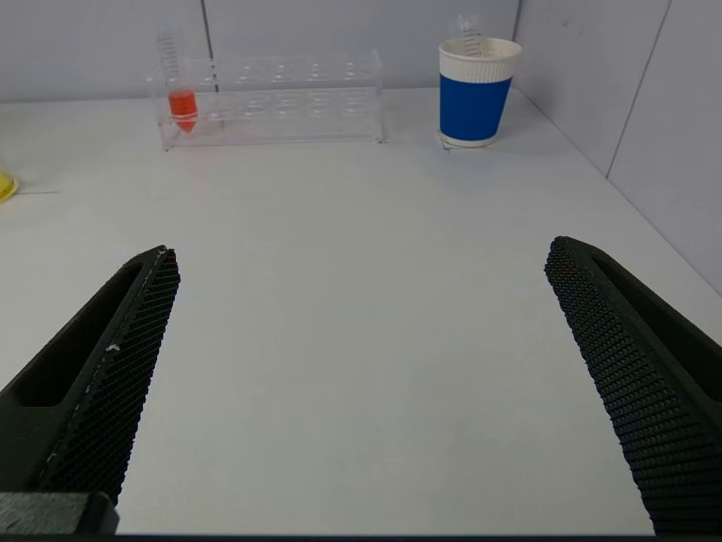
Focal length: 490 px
If I'm looking through this camera, how far away is the surface at (x=253, y=492)? -> 21.9 centimetres
Could you check if the surface at (x=461, y=235) is closer to the camera than 20 centimetres? -> nope
The surface at (x=434, y=169) from the surface at (x=461, y=235), distance? -> 11.1 centimetres
camera to the surface at (x=434, y=169) distance pls -> 47.6 centimetres
